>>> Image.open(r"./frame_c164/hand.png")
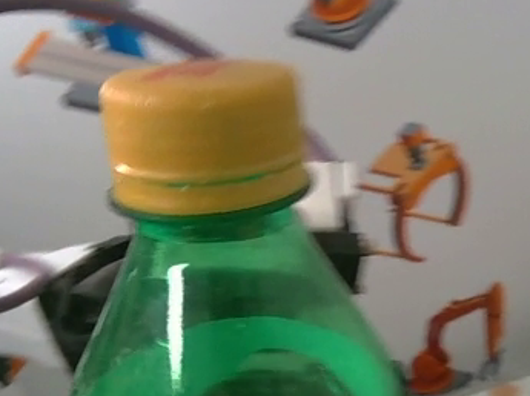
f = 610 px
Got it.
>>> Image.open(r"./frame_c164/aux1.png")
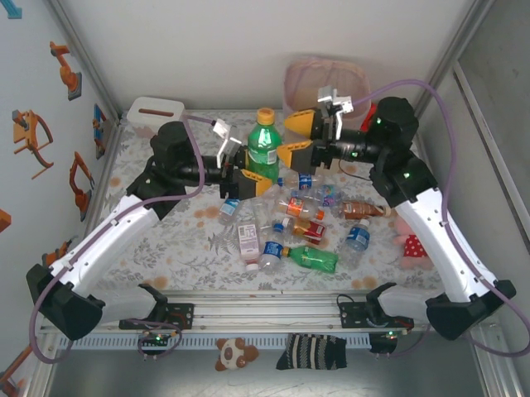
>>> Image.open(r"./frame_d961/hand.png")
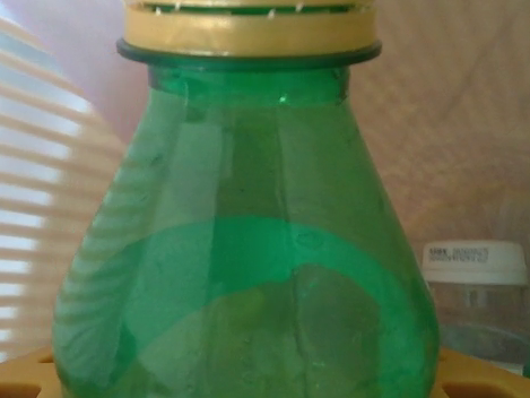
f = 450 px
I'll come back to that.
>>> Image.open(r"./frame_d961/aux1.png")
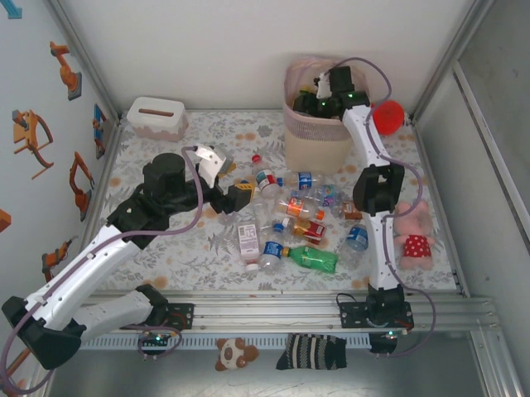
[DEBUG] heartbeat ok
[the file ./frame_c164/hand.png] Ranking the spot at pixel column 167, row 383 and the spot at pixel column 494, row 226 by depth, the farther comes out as the spot at pixel column 494, row 226.
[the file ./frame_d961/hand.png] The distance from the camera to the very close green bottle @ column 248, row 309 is 5.2 centimeters.
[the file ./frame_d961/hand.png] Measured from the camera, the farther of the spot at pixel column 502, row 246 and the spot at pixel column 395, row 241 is the spot at pixel column 502, row 246.
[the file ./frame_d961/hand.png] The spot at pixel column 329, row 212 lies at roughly 5.9 centimeters from the camera.
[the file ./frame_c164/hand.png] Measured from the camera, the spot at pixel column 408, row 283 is 80.1 centimeters away.
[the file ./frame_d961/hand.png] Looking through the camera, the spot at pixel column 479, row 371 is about 7.1 centimeters away.
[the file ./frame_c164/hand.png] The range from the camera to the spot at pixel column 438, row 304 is 81.4 centimeters.
